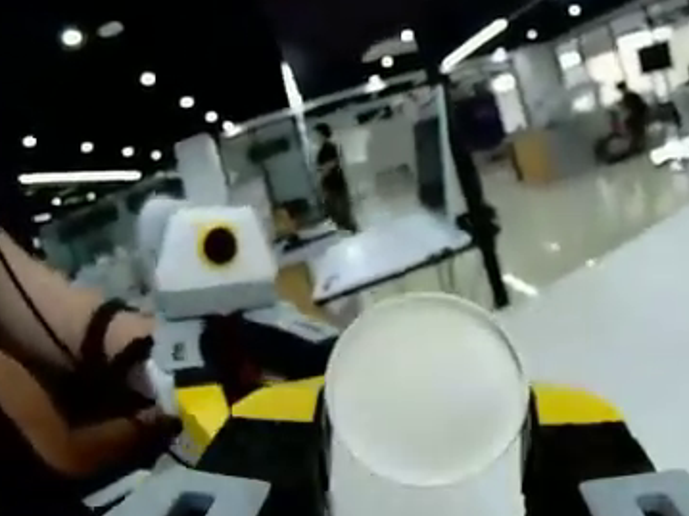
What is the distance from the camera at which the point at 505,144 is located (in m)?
5.137

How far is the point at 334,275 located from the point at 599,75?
5427mm

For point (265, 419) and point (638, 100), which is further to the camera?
point (638, 100)

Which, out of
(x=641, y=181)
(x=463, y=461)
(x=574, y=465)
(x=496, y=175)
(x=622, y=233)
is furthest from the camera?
(x=496, y=175)

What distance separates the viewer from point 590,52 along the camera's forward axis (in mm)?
4241

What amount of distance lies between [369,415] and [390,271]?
54.8 centimetres

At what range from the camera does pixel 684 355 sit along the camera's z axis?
345 mm

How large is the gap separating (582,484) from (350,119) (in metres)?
6.165

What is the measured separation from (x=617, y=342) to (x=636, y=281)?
7.26 inches

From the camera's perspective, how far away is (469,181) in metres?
0.747

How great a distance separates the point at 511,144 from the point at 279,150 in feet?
11.625

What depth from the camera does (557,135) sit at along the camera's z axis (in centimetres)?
437.9

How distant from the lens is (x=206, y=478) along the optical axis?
0.219ft

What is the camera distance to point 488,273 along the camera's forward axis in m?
0.792

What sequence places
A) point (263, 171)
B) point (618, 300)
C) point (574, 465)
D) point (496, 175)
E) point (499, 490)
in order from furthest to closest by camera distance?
point (263, 171) → point (496, 175) → point (618, 300) → point (499, 490) → point (574, 465)

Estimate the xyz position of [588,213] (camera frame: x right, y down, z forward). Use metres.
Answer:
(2.166, -0.357, 3.168)

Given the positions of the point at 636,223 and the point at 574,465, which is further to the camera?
the point at 636,223

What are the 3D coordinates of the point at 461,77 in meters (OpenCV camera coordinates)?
(1.620, -2.573, 5.234)

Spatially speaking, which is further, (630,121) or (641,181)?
(630,121)

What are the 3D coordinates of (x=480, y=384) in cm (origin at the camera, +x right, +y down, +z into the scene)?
(3.3, 3.3, 9.7)

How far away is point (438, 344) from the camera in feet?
0.343

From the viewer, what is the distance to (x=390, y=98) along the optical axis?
5818 mm

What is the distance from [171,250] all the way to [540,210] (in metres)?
4.234
